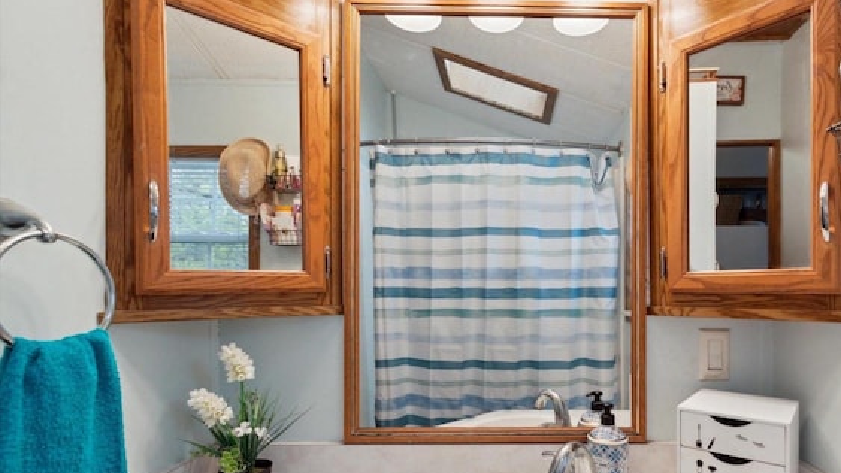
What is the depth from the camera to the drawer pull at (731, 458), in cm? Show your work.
Edges: (709, 453), (751, 461)
True size parallel to the image plane ≈ 8.5 cm
Size in the image = √((751 − 709)² + (461 − 453)²) = 43 px
Focal length ≈ 490 px
Depth = focal length × true size ÷ size in the image = 490 × 8.5 ÷ 43 = 96.9 cm
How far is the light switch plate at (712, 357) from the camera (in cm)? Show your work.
Edges: (714, 328), (714, 380)
True size parallel to the image plane ≈ 13.4 cm
Size in the image = 380 − 328 = 52 px
Depth = focal length × true size ÷ size in the image = 490 × 13.4 ÷ 52 = 126.3 cm
